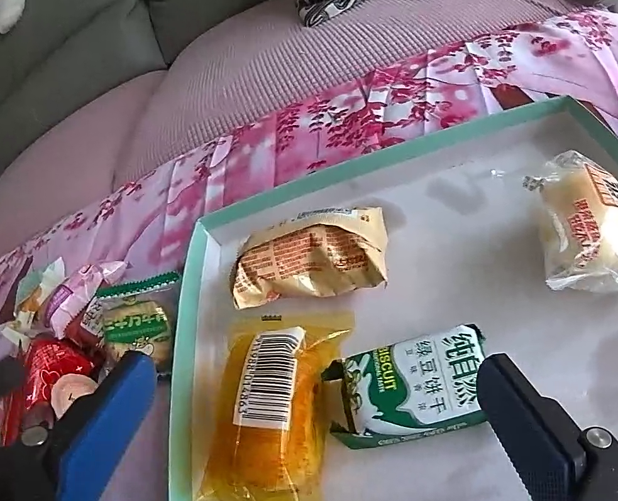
Find the depth of the spot at (606, 260). [centimetres] Just the number.
12.8
Of the yellow packet near (269, 420) and the tan packet near (313, 263), which lies nearer to the camera?
yellow packet
Estimate the distance from the camera to the spot at (359, 280). [centimetres] Just the number.
20.4
Who's farther from the camera here, the spot at (606, 63) or the green-white biscuit packet near (407, 383)?
spot at (606, 63)
Assess if the spot at (344, 451) is at a larger distance from the camera than the spot at (481, 174). True or false?
False
Tell me the distance from the viewpoint to the teal-rimmed white box lid near (197, 301). [centimetres] Just the number.
24.8
As seen in the photo, which lies farther from the camera: the spot at (312, 130) or the spot at (353, 285)?
spot at (312, 130)
How much distance lies between the tan packet near (313, 263) and the spot at (344, 451), point to point (centimetres)? Just the number.
10.1
